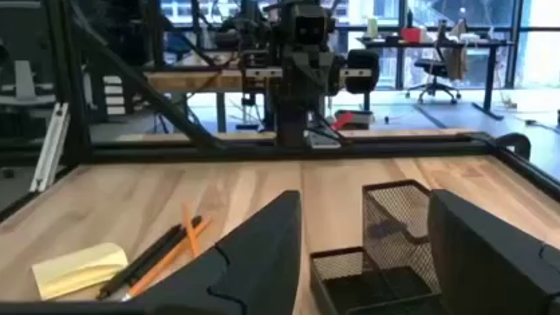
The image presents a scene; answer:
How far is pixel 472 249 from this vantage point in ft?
0.256

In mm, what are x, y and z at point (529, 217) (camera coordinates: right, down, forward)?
(314, 76, 515)

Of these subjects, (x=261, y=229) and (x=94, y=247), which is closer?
(x=261, y=229)

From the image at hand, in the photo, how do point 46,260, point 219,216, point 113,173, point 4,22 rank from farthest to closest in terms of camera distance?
1. point 4,22
2. point 113,173
3. point 219,216
4. point 46,260

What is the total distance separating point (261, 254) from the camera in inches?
2.87

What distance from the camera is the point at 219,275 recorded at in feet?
0.217

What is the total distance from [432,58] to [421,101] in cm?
42.5

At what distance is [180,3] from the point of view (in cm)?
315.4

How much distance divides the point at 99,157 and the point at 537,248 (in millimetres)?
774

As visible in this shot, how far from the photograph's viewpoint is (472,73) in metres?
3.963

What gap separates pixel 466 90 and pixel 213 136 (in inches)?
150.19

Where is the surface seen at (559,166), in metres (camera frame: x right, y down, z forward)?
(1.966, 0.069, 2.846)

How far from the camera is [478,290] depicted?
0.076m

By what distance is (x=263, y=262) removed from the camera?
0.070 meters

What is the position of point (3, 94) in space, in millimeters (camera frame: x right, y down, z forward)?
(-1624, -378, 2766)

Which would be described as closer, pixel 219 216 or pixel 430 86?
pixel 219 216

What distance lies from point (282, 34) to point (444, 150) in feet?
1.185

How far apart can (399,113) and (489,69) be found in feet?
3.217

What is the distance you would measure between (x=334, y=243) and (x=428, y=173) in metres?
0.260

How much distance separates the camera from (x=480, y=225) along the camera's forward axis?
0.260 ft

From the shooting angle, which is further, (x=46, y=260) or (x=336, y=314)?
(x=46, y=260)

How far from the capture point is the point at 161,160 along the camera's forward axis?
2.492 feet

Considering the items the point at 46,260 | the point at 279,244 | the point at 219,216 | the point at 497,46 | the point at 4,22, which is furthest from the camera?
the point at 497,46
